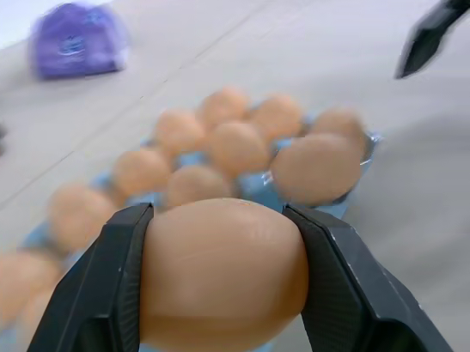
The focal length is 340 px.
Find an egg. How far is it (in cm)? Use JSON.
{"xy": [224, 276], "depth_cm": 7.9}
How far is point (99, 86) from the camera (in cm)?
45.8
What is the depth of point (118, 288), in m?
0.063
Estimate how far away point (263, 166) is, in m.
0.213
